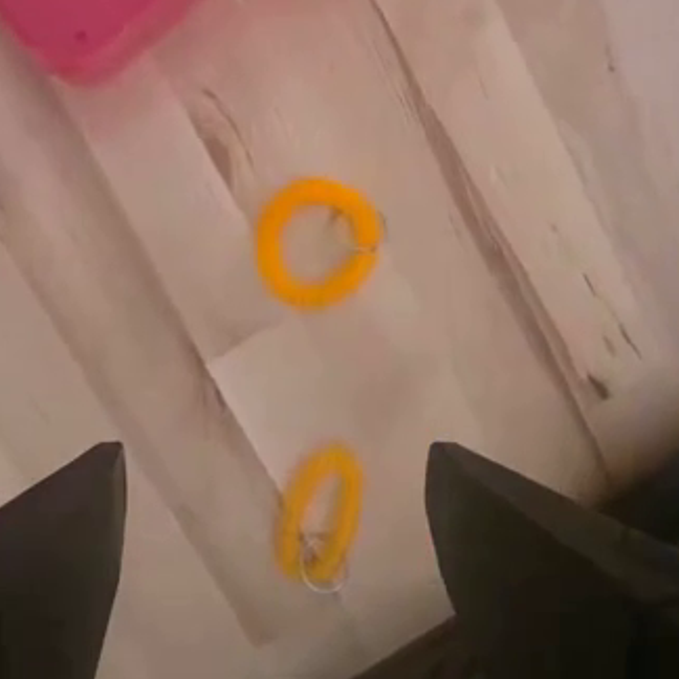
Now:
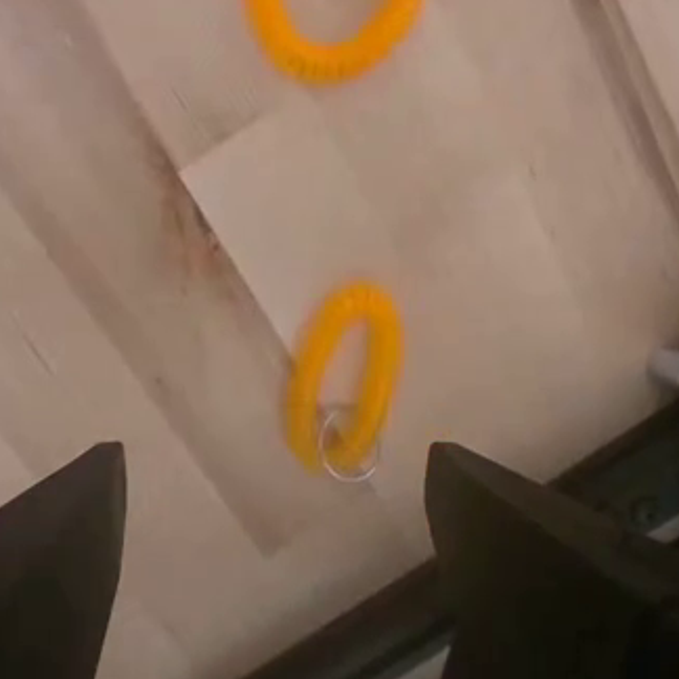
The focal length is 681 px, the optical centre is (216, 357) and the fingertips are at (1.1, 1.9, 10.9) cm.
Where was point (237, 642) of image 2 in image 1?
out of view
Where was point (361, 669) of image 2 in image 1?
out of view
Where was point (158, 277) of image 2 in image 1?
[185, 437]
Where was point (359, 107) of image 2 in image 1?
[334, 324]
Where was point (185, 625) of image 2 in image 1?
out of view
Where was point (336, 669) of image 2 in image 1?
out of view
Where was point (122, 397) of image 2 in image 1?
[155, 520]
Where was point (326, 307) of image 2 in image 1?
[308, 460]
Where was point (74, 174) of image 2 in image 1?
[133, 365]
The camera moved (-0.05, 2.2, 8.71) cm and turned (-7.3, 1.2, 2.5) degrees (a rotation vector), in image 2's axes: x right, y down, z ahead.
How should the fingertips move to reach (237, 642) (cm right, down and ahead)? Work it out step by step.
Match in image 1: out of view, so can't triangulate
Depth by eye ≈ 25.1 cm
Right of the camera = (x - centre x) × depth / focal length = (237 - 216) × 25.1 / 681 = 0.8 cm
Down from the camera = (y - centre y) × depth / focal length = (642 - 357) × 25.1 / 681 = 10.5 cm
Offset = (right, down, depth) - fingertips = (0.8, 10.5, 25.1) - (1.1, 1.9, 10.9) = (-0.3, 8.6, 14.2) cm
Between the fingers? no
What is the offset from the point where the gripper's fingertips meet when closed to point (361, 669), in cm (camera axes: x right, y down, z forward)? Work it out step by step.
Match in image 1: out of view, so can't triangulate
Depth by eye ≈ 24.3 cm
Right of the camera = (x - centre x) × depth / focal length = (361 - 216) × 24.3 / 681 = 5.2 cm
Down from the camera = (y - centre y) × depth / focal length = (669 - 357) × 24.3 / 681 = 11.1 cm
Offset = (right, down, depth) - fingertips = (5.2, 11.1, 24.3) - (1.1, 1.9, 10.9) = (4.1, 9.2, 13.4) cm
Between the fingers? no
